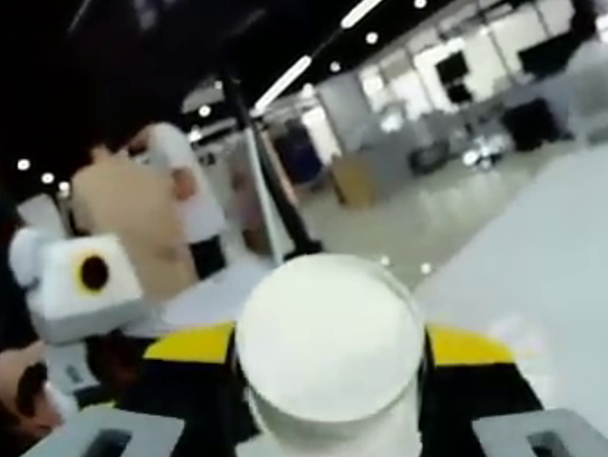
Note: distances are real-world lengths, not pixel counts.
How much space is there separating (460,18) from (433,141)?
6.178 ft

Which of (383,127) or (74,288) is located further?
(383,127)

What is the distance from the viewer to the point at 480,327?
499 millimetres

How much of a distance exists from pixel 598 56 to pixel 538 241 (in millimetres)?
1775

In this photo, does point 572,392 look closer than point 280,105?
Yes

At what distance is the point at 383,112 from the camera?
5.192 m

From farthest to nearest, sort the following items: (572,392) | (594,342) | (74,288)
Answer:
(594,342)
(572,392)
(74,288)

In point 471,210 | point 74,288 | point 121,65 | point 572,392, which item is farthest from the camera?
point 471,210

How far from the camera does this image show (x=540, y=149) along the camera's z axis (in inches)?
147.98

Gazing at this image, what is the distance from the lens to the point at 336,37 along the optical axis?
4937 millimetres

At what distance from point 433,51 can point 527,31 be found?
1479 mm

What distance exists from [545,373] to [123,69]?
864 mm

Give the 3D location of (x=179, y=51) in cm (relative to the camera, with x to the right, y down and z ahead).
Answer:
(-21.8, -29.3, 57.9)

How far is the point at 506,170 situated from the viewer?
3864 mm

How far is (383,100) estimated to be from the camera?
16.860 feet

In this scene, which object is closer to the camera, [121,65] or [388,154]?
[121,65]

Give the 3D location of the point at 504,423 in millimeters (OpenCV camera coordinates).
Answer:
(41, 43, 66)

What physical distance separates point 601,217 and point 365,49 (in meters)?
5.148

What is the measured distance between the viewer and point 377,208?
508.4 centimetres

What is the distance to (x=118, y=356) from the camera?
232 mm

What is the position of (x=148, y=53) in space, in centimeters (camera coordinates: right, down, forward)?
(-29.7, -31.3, 61.8)

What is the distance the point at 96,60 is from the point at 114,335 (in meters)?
0.728

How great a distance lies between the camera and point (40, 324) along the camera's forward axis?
8.28 inches
